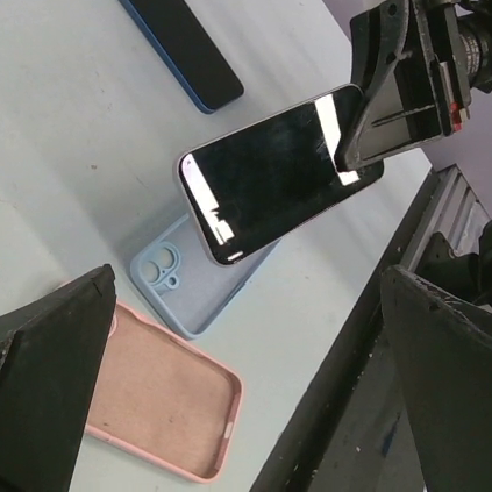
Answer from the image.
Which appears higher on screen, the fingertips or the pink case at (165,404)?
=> the fingertips
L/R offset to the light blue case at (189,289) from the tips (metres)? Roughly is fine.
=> left 0.04 m
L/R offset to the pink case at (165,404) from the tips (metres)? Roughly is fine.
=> left 0.05 m
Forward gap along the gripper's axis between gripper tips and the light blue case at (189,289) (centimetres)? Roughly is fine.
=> 10 cm
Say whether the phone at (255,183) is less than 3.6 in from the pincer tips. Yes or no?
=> no
